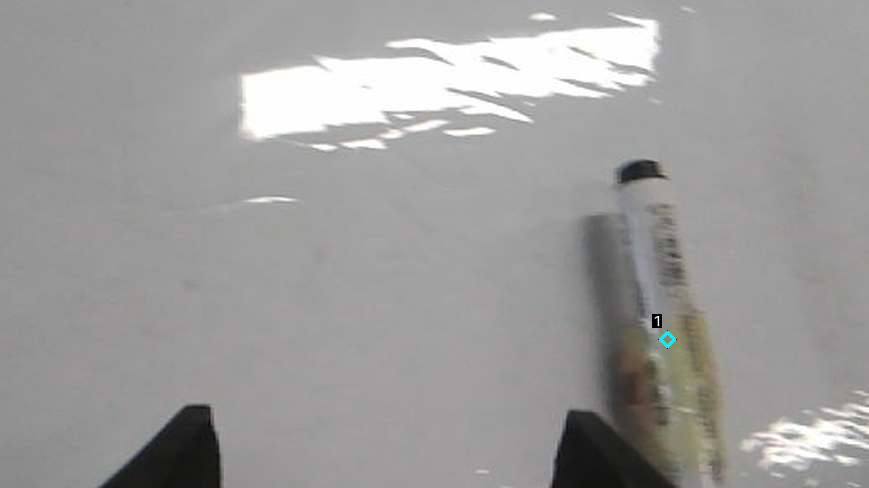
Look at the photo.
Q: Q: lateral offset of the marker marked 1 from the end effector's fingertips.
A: 0.088 m to the right
